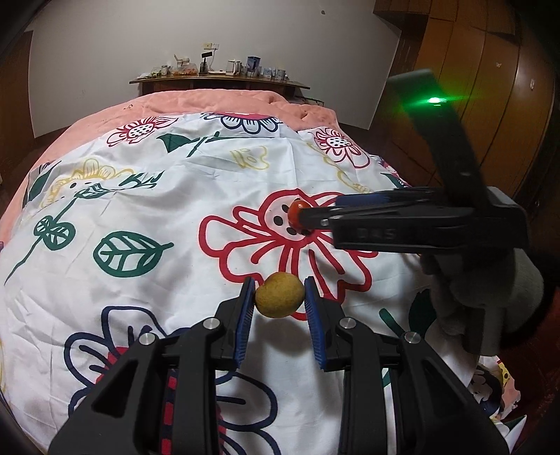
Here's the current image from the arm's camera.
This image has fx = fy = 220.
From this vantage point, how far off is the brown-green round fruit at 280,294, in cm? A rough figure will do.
It's roughly 11 cm from the lens.
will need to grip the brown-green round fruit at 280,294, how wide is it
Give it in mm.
It's about 28 mm across.
